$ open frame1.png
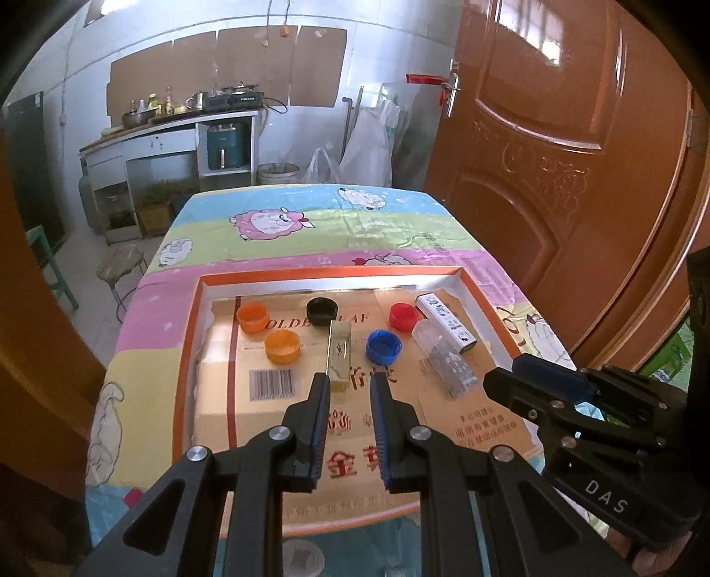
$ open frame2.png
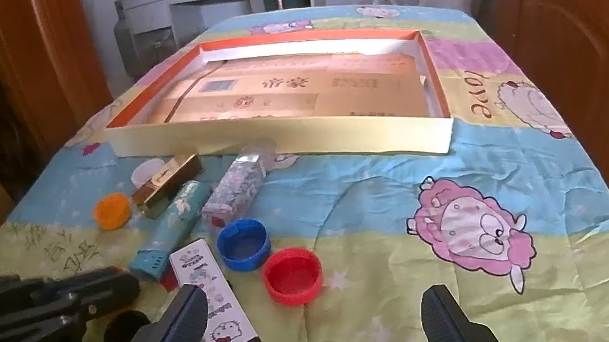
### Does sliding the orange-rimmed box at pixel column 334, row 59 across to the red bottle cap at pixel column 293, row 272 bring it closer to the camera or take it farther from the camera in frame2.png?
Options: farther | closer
closer

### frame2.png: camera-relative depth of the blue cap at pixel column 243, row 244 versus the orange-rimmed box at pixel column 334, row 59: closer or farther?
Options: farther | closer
closer

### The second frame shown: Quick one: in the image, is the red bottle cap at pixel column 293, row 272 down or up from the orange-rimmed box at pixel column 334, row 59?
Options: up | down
down

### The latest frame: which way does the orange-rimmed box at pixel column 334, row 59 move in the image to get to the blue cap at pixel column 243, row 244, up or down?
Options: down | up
down

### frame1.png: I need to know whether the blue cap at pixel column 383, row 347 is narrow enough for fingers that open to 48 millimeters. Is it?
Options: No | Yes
Yes

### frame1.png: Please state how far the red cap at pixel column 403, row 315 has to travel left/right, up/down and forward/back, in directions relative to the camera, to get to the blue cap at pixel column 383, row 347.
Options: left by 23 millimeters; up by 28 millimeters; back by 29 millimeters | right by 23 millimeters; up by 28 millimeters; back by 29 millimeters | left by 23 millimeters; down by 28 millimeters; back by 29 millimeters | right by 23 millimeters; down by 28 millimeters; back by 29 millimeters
left by 23 millimeters; down by 28 millimeters; back by 29 millimeters

